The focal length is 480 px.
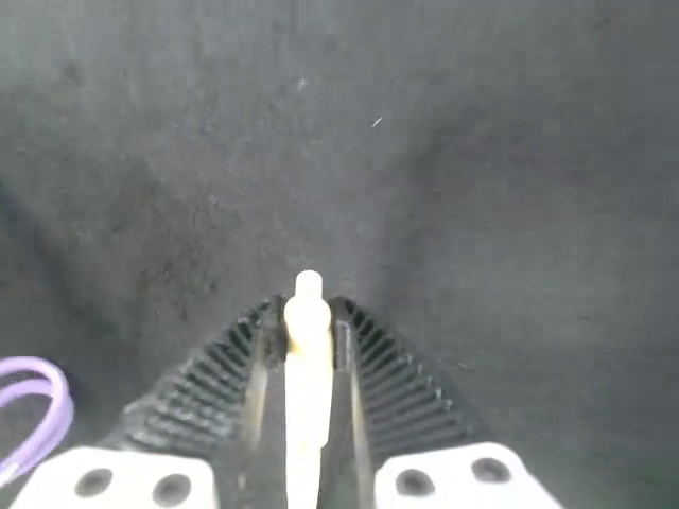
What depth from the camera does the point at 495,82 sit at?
16.3cm

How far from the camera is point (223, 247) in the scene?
18.9cm

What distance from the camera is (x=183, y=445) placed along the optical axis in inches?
3.25

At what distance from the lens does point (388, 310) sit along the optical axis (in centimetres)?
18.8

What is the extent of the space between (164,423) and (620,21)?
175mm

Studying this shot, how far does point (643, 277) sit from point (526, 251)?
42mm

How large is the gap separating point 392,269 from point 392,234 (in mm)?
14

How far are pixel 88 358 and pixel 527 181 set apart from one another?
0.191m

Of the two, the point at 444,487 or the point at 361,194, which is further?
the point at 361,194

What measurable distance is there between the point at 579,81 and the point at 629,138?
0.026 metres

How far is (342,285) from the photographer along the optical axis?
7.40 inches

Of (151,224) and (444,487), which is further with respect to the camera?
(151,224)

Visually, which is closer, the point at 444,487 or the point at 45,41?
the point at 444,487

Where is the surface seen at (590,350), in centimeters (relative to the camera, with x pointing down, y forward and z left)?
(3.9, 18.3, -9.7)

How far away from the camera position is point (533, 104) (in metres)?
0.164

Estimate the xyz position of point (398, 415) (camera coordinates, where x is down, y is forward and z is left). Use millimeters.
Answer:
(31, 90, -12)

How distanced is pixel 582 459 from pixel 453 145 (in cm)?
13.8

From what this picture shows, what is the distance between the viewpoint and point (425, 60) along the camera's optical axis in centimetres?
16.4

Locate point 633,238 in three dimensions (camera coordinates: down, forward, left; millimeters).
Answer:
(-3, 171, -106)

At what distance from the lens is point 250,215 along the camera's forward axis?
184 mm

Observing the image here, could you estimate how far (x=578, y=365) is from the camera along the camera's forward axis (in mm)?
185
